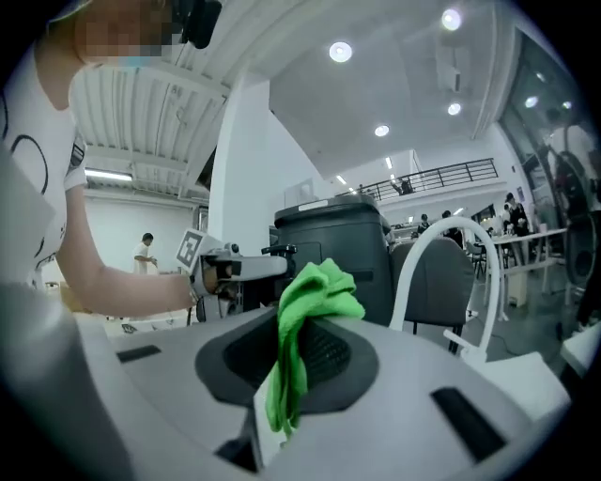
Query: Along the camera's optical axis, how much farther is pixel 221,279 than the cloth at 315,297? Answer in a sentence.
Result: That's about 9.9 cm.
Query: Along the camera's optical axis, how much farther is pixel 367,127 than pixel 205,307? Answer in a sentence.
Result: That's about 330.4 cm.
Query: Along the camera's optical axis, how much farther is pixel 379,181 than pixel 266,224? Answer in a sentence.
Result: That's about 400.2 cm.
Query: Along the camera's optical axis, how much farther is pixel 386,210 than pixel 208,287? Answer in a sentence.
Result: That's about 433.3 cm.
